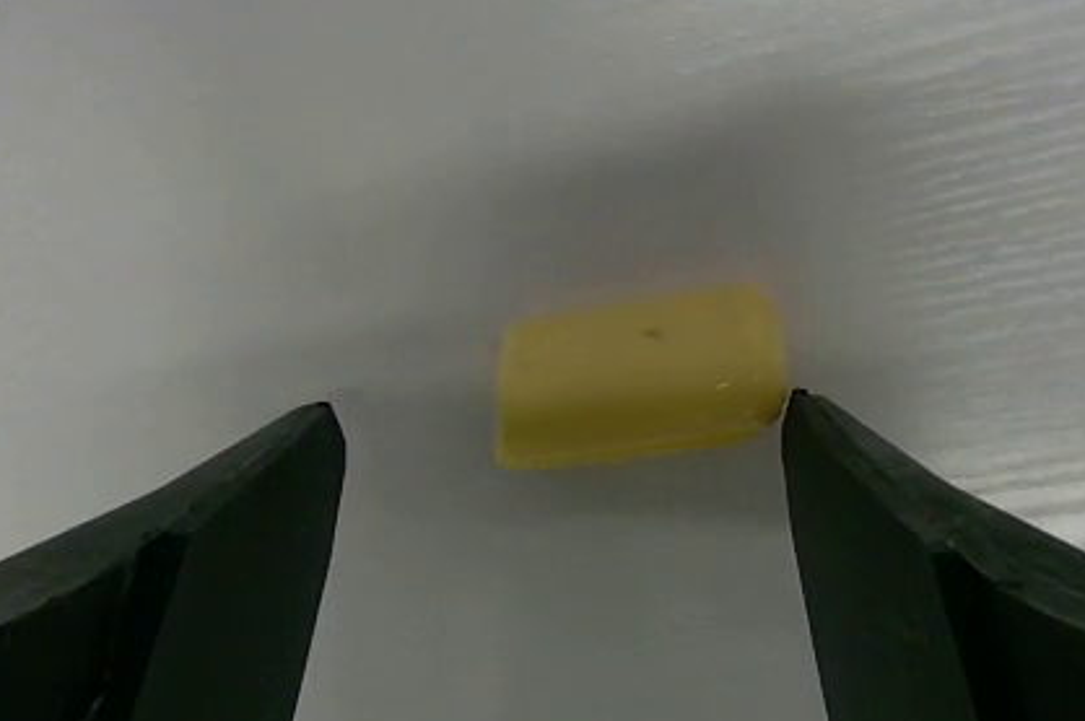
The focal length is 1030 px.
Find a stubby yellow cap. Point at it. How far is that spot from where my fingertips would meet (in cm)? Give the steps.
Where the fingertips would meet: at (561, 423), depth ≈ 14.9 cm
Stubby yellow cap: at (639, 372), depth ≈ 15.3 cm
Ahead = object depth - fingertip depth = 15.3 - 14.9 = 0.4 cm
Right of the fingertips ≈ 1.2 cm
Down from the fingertips ≈ -0.7 cm
Total distance = √(ahead² + right² + down²) = √(0.4² + 1.2² + (-0.7)²) = 1.4 cm
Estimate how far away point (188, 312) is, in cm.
17.1
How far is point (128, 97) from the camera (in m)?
0.164
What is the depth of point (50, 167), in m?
0.168
